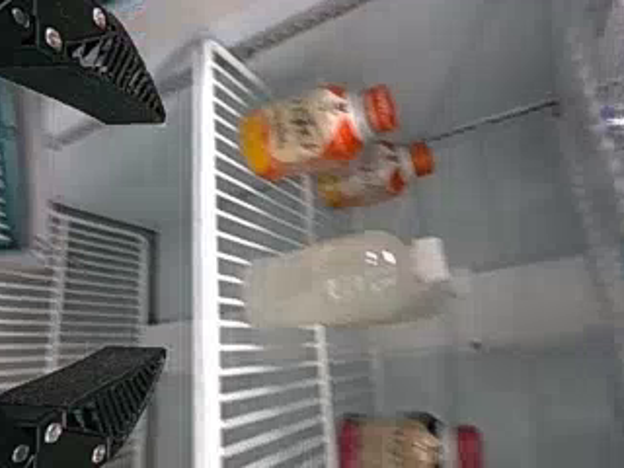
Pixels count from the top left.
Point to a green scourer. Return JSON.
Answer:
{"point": null}
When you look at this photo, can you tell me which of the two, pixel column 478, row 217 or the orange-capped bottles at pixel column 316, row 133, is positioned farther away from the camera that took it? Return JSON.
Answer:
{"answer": "pixel column 478, row 217"}
